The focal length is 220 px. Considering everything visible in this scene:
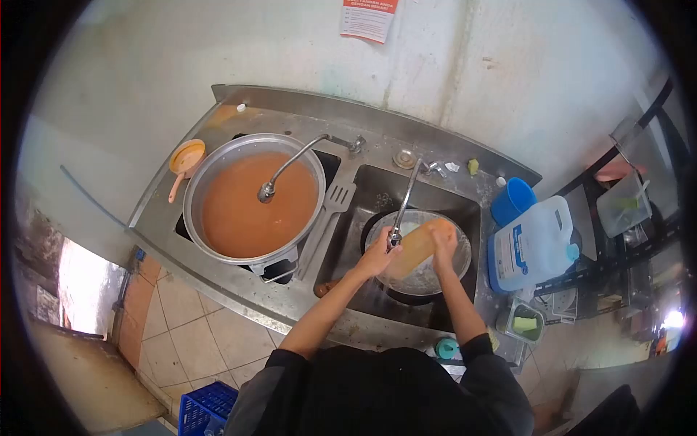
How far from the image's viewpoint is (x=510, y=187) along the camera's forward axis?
585 millimetres

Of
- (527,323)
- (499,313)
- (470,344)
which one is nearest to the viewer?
(470,344)

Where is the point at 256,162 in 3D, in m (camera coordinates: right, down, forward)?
(-0.368, -0.209, 0.751)

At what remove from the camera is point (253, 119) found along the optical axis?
77.3 cm

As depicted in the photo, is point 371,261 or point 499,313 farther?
point 499,313

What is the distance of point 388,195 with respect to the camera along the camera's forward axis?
0.875m

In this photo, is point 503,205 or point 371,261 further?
point 503,205

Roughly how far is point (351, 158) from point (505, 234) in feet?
1.795

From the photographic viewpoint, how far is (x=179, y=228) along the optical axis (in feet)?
1.808

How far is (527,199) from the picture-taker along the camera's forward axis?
60.2 cm

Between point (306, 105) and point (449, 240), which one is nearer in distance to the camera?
point (449, 240)

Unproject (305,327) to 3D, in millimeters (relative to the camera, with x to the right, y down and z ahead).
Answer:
(-90, 193, 357)

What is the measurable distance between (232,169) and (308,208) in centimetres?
32.7

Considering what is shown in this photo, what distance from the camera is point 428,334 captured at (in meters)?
0.516

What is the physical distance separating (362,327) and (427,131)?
736 millimetres

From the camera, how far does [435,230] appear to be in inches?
20.39

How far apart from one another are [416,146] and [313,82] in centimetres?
44.5

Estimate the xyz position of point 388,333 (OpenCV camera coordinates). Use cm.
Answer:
(8.2, 28.8, 50.9)

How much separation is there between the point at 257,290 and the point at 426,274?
59.7 centimetres

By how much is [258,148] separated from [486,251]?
86.6cm

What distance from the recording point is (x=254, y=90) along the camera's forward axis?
0.744 m

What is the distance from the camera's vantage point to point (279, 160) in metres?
0.779

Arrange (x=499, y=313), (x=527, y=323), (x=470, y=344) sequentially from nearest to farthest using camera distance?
(x=470, y=344) < (x=527, y=323) < (x=499, y=313)
